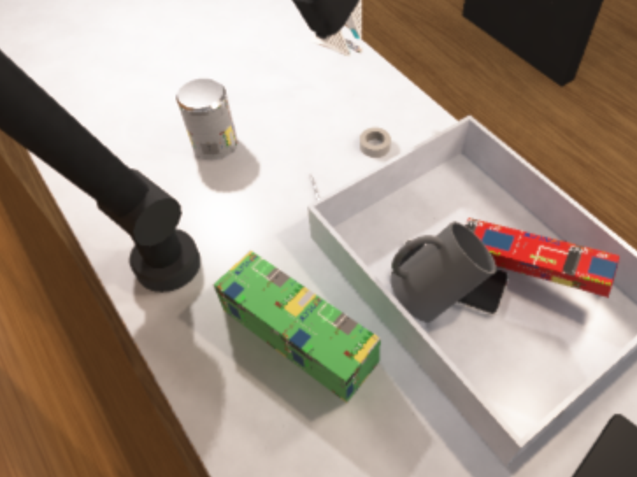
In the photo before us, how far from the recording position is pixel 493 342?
72.9cm

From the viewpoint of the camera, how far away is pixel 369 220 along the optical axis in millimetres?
857

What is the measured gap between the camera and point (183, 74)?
1.08 meters

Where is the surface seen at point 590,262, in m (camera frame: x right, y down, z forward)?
(0.342, 0.030, 0.693)

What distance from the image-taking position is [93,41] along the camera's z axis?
114.7 cm

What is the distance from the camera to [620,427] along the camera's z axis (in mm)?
646

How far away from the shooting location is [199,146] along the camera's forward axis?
924 mm

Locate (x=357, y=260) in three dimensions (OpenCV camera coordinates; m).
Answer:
(0.051, 0.028, 0.731)

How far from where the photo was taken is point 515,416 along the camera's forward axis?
673mm

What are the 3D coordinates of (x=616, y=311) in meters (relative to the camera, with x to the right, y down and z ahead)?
(0.402, 0.098, 0.741)

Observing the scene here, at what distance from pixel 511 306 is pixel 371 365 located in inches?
8.36

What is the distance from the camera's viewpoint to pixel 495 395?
68.9 cm

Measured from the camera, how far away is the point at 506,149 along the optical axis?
82.7 cm
